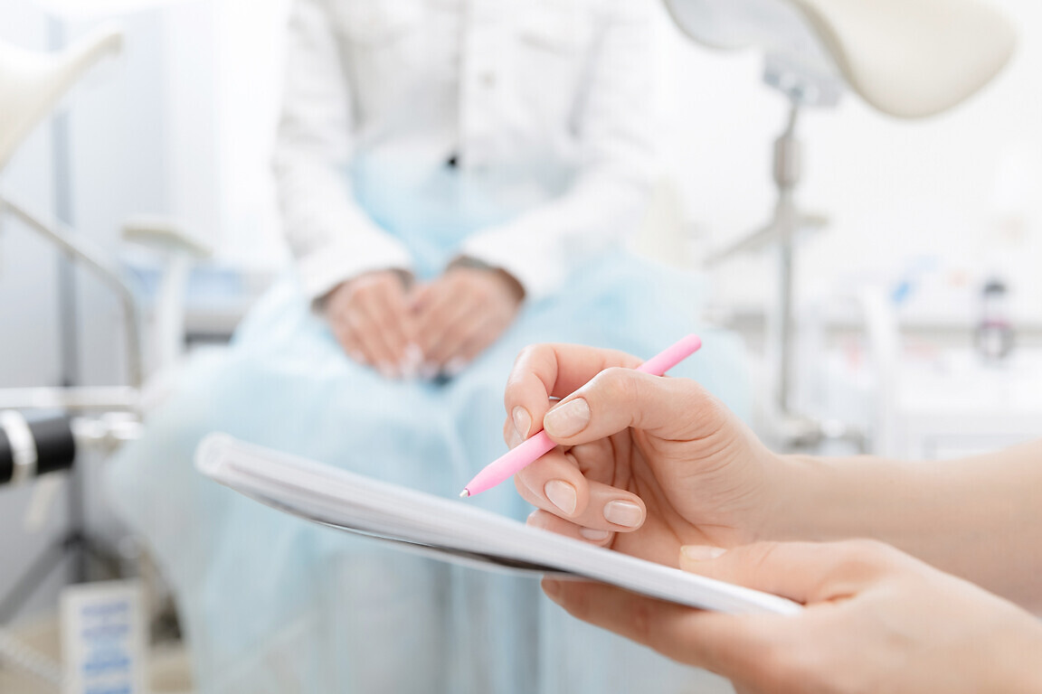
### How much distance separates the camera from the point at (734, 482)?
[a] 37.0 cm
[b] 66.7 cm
[a]

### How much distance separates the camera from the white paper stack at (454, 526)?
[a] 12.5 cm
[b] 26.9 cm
[b]

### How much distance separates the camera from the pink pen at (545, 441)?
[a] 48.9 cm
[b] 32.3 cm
[b]

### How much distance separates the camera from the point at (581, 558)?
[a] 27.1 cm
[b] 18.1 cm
[a]

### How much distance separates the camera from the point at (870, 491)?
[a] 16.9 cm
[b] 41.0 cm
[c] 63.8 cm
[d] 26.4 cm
[b]

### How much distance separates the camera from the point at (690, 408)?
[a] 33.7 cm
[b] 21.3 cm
[a]

